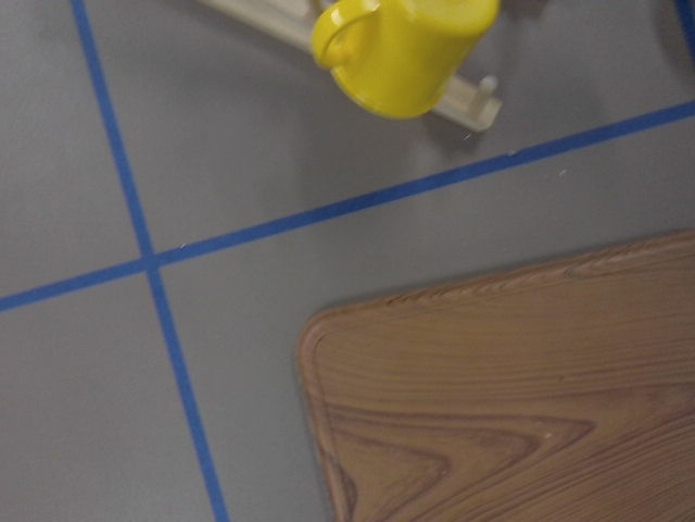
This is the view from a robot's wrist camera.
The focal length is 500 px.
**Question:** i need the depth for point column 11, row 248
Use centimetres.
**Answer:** ~37.2 centimetres

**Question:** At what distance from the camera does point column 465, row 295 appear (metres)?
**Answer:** ~0.333 metres

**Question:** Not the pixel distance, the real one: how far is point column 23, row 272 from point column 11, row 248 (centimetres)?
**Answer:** ~2.0 centimetres

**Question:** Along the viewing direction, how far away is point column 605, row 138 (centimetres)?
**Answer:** ~33.8 centimetres

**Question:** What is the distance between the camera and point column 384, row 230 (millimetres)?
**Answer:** ~350 millimetres

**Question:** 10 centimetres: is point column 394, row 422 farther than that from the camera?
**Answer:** Yes

